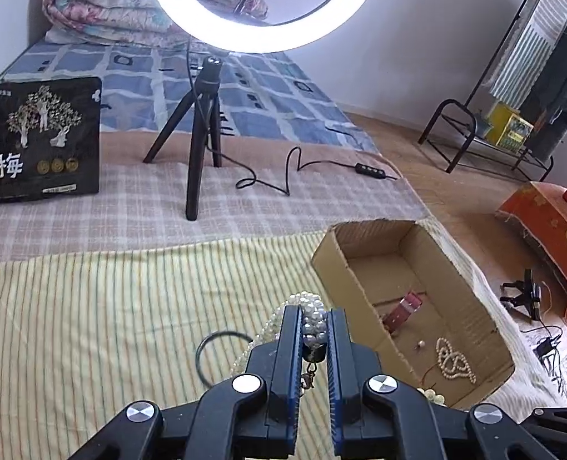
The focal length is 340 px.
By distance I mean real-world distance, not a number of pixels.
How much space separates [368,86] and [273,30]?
5.673ft

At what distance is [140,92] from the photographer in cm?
66.9

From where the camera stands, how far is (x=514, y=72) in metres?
1.559

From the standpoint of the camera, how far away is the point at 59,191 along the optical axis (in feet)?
1.199

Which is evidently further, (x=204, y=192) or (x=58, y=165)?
(x=204, y=192)

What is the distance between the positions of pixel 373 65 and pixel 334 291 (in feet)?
5.833

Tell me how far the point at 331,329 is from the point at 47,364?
27.2 cm

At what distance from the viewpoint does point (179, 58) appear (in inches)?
35.98

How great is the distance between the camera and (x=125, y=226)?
38.2 cm

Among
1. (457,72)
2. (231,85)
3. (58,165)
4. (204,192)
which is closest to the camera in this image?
(58,165)

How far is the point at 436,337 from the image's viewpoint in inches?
15.71

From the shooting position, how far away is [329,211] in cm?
54.1

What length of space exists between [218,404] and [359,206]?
1.755 feet

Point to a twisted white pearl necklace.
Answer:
[308,319]

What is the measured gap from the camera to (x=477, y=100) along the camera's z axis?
1923 millimetres

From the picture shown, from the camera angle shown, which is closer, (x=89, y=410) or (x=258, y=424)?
(x=258, y=424)

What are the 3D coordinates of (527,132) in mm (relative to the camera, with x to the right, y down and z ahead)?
(1720, -705, 1920)

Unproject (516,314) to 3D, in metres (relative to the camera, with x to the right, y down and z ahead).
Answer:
(0.875, 0.326, 1.049)
